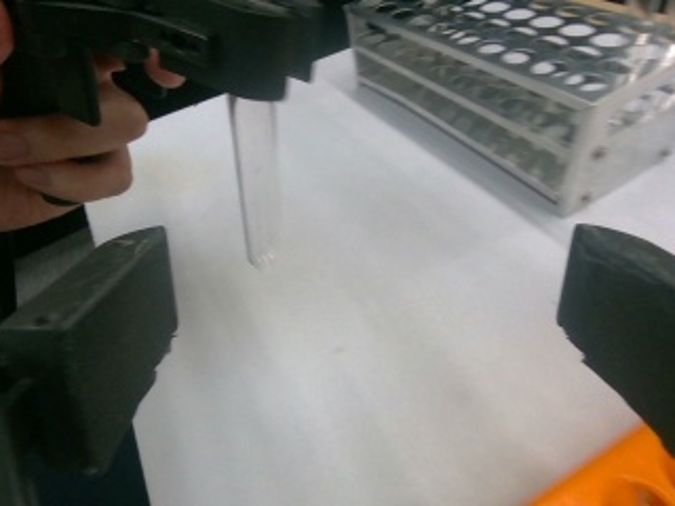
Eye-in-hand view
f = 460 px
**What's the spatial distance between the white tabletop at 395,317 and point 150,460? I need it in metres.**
approx. 0.136 m

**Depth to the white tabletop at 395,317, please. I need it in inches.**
approx. 9.6 in

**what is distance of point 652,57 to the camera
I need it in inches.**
approx. 9.6 in

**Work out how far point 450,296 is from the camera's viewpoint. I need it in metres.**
approx. 0.247 m

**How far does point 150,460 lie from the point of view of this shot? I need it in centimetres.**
approx. 20.9 cm

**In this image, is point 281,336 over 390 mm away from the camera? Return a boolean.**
false

